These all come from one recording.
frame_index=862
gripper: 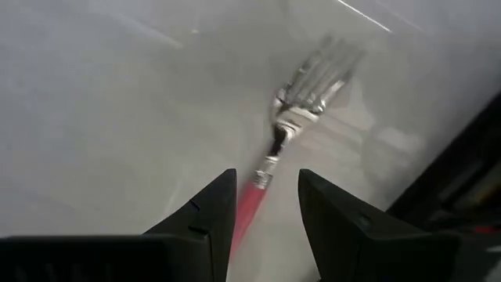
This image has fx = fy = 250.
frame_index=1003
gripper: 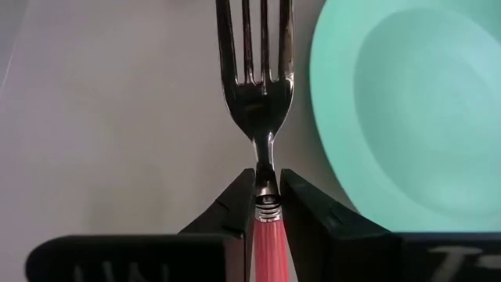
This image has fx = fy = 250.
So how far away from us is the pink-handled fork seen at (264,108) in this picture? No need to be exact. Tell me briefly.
Estimated at 0.10 meters.

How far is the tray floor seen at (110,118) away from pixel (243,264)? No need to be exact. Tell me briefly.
Approximately 0.13 meters.

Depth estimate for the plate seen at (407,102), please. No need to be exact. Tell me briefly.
About 0.20 meters from the camera.

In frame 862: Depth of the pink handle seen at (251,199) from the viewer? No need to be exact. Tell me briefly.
Maybe 0.18 meters.

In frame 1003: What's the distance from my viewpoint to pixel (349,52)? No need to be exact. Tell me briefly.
Estimated at 0.19 meters.

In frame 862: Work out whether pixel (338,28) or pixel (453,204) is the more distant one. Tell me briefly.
Pixel (453,204), by depth.

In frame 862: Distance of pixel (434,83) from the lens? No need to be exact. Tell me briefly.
Estimated at 0.15 meters.

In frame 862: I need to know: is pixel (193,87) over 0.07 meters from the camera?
Yes

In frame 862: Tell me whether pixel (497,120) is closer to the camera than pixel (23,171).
Yes

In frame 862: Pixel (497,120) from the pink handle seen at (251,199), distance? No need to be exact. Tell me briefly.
Straight line: 0.16 meters.

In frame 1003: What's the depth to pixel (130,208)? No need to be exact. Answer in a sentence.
Its depth is about 0.15 meters.

